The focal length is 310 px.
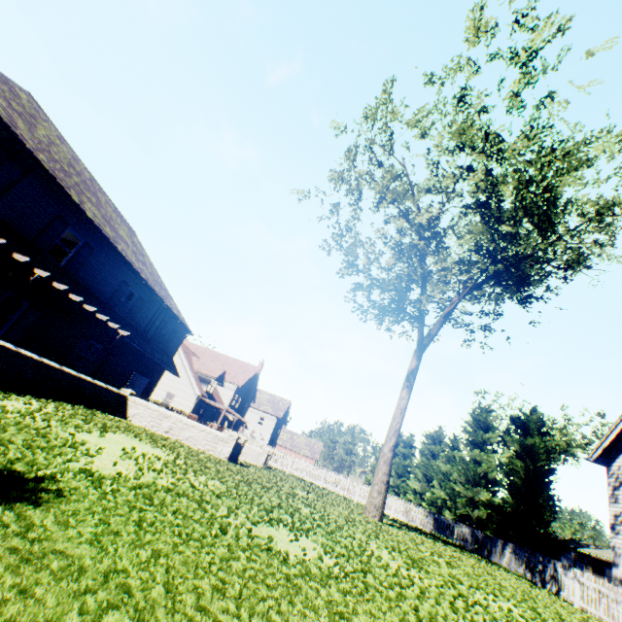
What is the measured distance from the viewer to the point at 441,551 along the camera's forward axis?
11.3m

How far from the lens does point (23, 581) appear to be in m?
2.41

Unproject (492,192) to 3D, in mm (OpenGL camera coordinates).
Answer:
(8719, 5680, -14961)

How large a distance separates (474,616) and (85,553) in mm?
5696

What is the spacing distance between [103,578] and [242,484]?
18.6 ft

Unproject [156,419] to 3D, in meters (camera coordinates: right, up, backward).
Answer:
(-6.23, -4.38, -12.57)

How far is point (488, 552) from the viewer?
19.9 metres

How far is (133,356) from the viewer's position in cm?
2019

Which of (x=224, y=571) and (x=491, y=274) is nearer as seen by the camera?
(x=224, y=571)

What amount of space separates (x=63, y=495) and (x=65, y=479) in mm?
562

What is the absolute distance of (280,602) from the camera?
3309 mm

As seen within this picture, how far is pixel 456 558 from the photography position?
1108 cm

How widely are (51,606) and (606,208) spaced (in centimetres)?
1941

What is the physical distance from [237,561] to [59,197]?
15.3 metres

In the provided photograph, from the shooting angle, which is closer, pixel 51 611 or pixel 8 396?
pixel 51 611

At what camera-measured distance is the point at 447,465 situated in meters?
35.4

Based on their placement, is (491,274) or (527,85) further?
(491,274)

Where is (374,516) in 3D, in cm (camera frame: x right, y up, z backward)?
(270, -871, -1318)

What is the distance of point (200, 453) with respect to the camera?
1082 centimetres

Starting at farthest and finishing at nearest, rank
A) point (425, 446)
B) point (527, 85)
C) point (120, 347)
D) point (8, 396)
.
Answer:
point (425, 446) → point (120, 347) → point (527, 85) → point (8, 396)

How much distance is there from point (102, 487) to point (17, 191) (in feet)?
41.2

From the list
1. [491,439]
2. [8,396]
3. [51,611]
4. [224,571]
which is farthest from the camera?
[491,439]

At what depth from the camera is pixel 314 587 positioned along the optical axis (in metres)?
3.89
